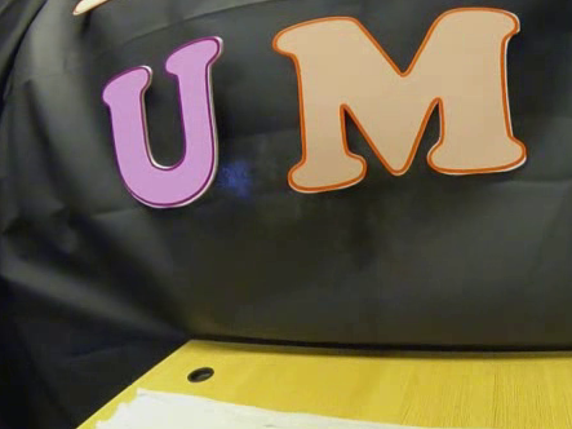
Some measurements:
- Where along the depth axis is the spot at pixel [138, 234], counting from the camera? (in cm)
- Maybe 75.3cm.
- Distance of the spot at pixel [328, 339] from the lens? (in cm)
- It's about 68.7cm away.
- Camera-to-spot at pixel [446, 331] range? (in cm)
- It's about 59.3cm away.
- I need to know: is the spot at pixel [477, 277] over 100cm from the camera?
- no
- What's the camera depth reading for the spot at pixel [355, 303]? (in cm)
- It's 64.7cm away.
